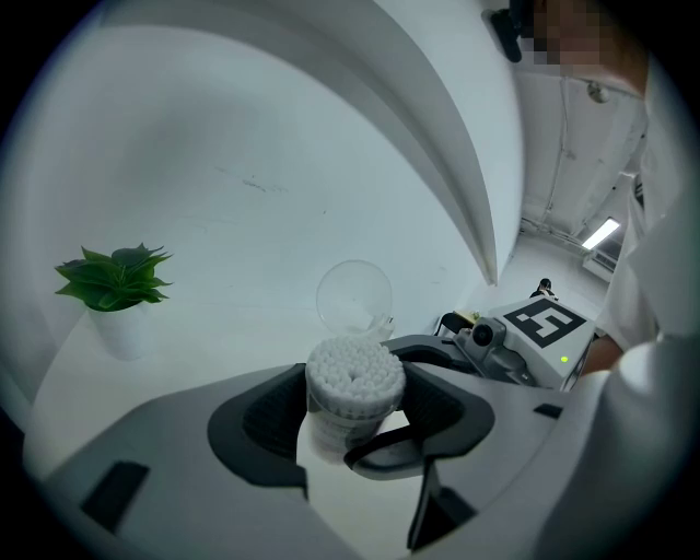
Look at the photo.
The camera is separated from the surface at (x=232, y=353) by 24.3 cm.
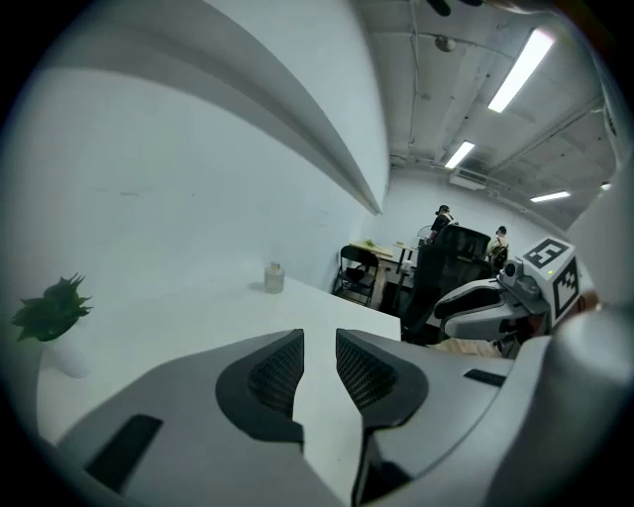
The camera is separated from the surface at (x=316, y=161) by 85.9 cm.
